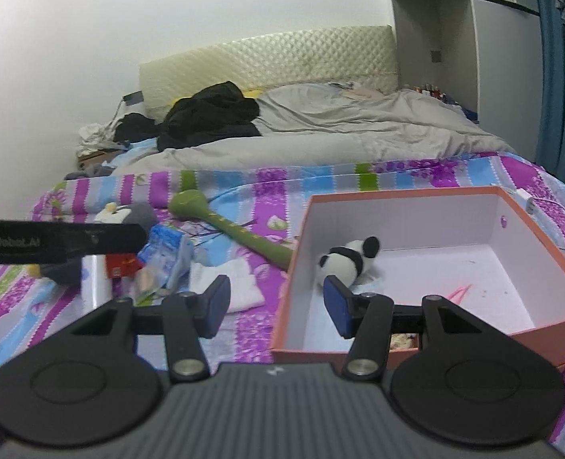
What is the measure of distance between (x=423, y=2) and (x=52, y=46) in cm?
263.2

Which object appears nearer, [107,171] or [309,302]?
[309,302]

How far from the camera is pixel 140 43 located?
1705mm

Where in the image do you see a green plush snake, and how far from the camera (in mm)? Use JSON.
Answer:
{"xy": [240, 232], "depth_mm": 589}

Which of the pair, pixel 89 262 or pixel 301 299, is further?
pixel 89 262

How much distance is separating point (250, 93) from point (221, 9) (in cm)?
70.6

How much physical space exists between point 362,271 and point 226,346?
0.23 metres

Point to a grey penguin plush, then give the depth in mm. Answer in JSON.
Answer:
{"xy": [132, 214], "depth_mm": 578}

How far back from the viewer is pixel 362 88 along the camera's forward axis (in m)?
1.27

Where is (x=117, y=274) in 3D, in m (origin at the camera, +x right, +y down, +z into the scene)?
(-0.303, 0.087, 0.483)

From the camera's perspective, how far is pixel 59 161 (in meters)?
1.48

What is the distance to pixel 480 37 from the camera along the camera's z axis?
1.25 metres

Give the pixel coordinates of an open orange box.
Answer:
(544, 333)

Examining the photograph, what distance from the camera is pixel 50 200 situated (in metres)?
0.83

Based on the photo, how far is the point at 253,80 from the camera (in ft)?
6.02

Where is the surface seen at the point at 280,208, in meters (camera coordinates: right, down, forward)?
(-0.004, -0.049, 0.679)

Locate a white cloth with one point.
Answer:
[238,283]

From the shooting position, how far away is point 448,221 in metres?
0.45

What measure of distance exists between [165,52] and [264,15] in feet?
2.52

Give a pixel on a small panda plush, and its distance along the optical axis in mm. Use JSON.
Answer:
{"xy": [346, 262], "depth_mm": 428}

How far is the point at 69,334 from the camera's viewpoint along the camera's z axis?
6.5 centimetres

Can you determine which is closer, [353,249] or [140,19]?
[353,249]
